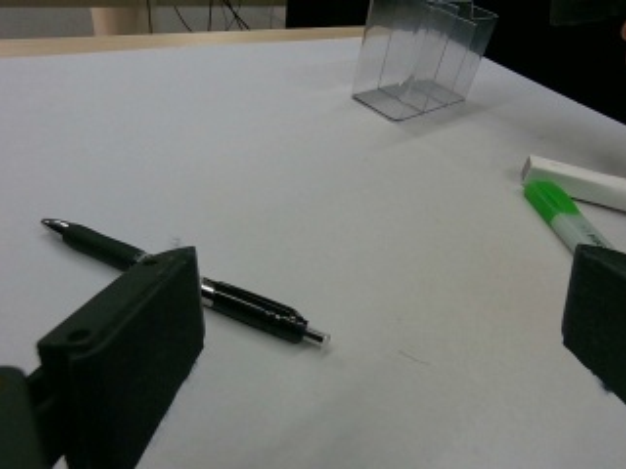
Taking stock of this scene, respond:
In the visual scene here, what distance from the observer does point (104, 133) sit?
29.5 centimetres

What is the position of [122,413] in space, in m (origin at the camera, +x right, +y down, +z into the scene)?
(-0.027, 0.026, 0.063)

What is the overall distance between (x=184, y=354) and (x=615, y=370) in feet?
0.266

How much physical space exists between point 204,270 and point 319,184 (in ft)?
0.344

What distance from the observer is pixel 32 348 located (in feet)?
0.567

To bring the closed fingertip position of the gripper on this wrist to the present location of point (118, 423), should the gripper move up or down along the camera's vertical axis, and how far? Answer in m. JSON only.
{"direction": "down", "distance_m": 0.019}

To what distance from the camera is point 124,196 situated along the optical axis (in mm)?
250

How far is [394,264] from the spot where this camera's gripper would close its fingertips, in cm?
12.9

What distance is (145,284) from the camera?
0.229ft

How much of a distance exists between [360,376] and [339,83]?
327 millimetres

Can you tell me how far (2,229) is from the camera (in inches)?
8.57

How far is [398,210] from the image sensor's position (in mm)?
278

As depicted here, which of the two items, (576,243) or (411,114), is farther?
(411,114)

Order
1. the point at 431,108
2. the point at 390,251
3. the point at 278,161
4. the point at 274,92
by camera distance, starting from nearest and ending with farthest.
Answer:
the point at 390,251 → the point at 278,161 → the point at 274,92 → the point at 431,108

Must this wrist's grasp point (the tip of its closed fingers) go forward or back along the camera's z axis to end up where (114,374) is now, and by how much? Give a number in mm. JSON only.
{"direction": "back", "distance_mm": 51}

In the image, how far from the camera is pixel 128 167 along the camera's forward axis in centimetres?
27.1

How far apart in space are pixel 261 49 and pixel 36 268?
34.7 centimetres

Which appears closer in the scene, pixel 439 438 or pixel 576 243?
pixel 439 438

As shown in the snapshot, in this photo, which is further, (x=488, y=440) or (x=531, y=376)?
(x=531, y=376)

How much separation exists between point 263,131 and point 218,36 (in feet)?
0.897

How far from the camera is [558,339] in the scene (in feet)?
0.692

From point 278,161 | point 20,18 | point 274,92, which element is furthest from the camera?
point 20,18

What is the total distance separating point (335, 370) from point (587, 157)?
355 mm

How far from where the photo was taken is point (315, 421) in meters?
0.165

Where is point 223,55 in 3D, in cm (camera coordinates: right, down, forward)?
(-8.8, -18.0, 43.4)

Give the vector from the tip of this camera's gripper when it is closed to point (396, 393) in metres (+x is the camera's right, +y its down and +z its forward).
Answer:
(0.016, 0.060, 0.065)

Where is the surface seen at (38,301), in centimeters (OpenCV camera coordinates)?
(-11.6, 2.9, 18.9)
